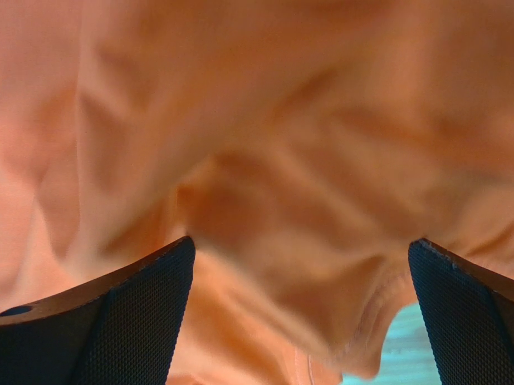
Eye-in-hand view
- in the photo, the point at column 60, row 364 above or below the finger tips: Below.
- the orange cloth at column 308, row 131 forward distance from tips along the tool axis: 2.0 centimetres.
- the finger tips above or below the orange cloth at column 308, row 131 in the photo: Below.
